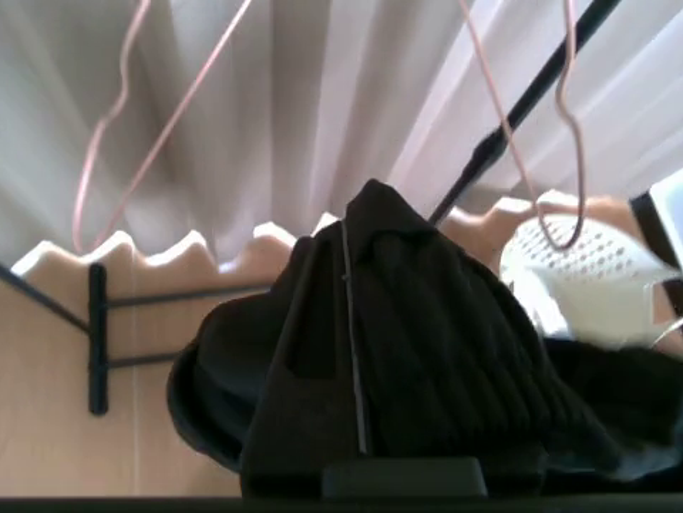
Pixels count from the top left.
Measure how far the spot at (x=143, y=408) and the spot at (x=179, y=24) are from each other. Measure in centimetres. Just the number.

93.2

Which of the two, the spot at (x=222, y=151) or the spot at (x=57, y=382), is further from the camera?

spot at (x=57, y=382)

Which is nearer to the camera, would you say: the spot at (x=179, y=24) or the spot at (x=143, y=408)?

spot at (x=179, y=24)

Going by depth from the camera, is the spot at (x=100, y=76) the nearer one relative to the spot at (x=285, y=158)? True or false?

true

200 cm — is the spot at (x=601, y=120) closer than that to the camera? True or false?

true

What is the true 3D distance from the spot at (x=601, y=120) to the spot at (x=222, y=151)? Measure in centimetres. Just the number.

87.3

